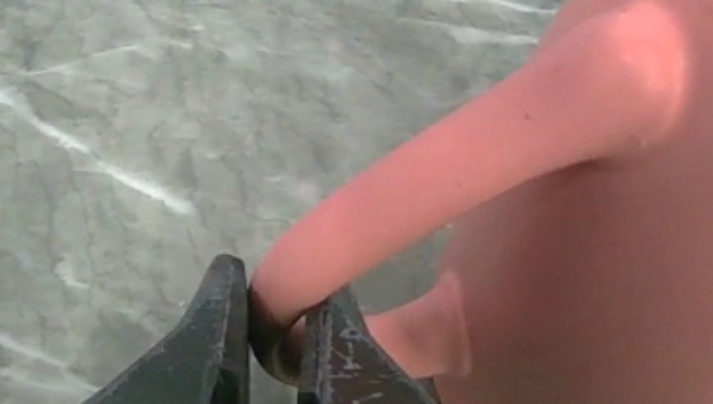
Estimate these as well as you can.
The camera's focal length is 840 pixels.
Can you measure the spot at pixel column 169, row 105 to the spot at pixel column 276, row 210 in mm? Reply in plain English.
Answer: About 39 mm, straight-line.
Does the spot at pixel column 169, row 105 or the spot at pixel column 358, row 189 sit farther from the camera? Reply in plain English.
Answer: The spot at pixel column 169, row 105 is more distant.
How far is the spot at pixel column 68, row 88 beyond the spot at pixel column 438, row 336 as seen from the camera in mm? Reply in plain English.
Answer: Just about 61 mm.
Length of the straight line joining the spot at pixel column 247, row 201 and the spot at pixel column 358, row 189 in mm? Reply in plain English.
Answer: That's roughly 80 mm.
Camera-to-spot at pixel column 276, row 210 range in mm? Reply in plain English.
Answer: Looks like 186 mm.
How much distance separates the camera from the spot at pixel column 103, row 74 in mm? Reply in plain English.
Answer: The camera is 201 mm from the spot at pixel column 103, row 74.
